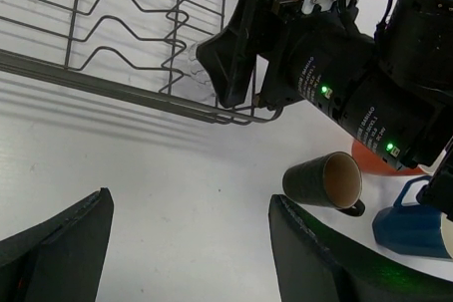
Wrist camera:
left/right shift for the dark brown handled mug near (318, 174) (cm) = 13 right
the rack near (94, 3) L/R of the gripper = left
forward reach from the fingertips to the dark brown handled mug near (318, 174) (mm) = 190
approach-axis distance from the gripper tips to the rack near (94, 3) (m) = 0.31
